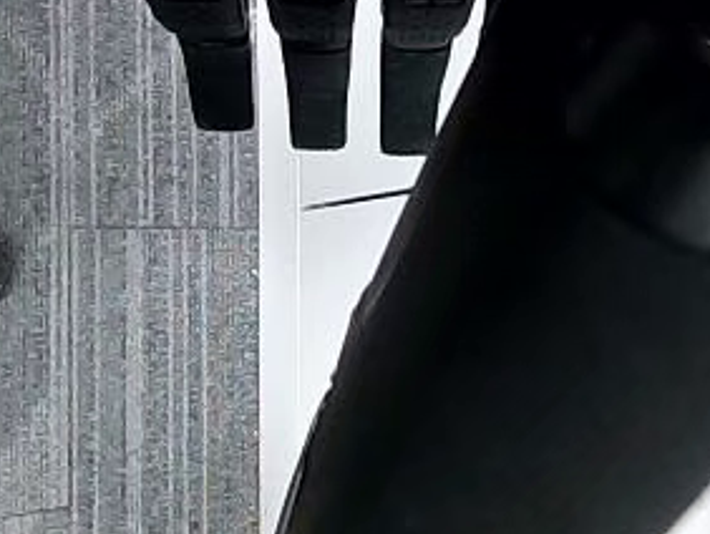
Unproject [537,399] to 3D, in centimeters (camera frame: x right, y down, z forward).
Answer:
(1.2, 0.8, 4.8)

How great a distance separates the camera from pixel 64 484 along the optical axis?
585mm

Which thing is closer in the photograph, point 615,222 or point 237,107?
point 615,222

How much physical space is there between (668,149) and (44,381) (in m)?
0.601

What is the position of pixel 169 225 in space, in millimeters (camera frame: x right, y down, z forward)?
(-151, -36, 613)

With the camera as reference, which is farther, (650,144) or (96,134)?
(96,134)

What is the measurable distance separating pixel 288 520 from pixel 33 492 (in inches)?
22.84

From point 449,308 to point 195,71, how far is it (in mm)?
115

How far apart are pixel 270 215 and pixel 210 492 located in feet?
0.763

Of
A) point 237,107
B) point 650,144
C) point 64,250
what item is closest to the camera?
point 650,144

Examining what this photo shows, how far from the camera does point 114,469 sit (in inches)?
23.65

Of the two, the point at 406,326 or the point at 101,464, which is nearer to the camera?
the point at 406,326

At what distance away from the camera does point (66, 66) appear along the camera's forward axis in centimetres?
57.6

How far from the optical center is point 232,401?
64.0cm

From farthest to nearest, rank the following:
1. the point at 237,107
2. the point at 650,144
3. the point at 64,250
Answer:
the point at 64,250 > the point at 237,107 > the point at 650,144

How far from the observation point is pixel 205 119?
0.164 metres

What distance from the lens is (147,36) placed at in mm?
602

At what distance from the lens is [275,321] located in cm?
61.2

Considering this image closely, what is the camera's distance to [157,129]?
60.7 cm

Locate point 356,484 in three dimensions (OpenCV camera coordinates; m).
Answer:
(0.000, 0.015, 0.055)

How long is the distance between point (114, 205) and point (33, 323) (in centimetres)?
10.7

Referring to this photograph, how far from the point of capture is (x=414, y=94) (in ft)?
0.465

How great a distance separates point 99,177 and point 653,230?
594 millimetres
